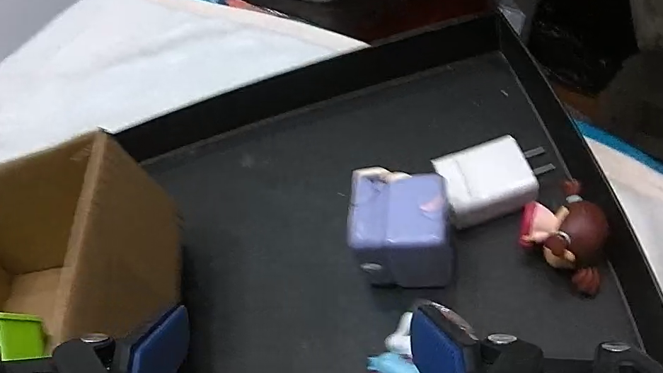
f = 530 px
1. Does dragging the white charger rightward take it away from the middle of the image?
Yes
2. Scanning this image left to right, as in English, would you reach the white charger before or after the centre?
After
